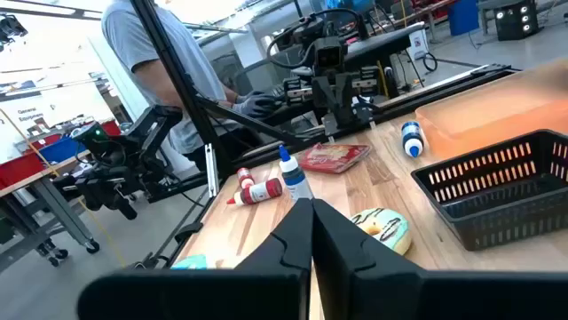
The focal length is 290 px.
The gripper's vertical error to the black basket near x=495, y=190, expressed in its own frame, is 10 centimeters down.
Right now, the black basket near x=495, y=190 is 34 centimeters from the gripper tips.
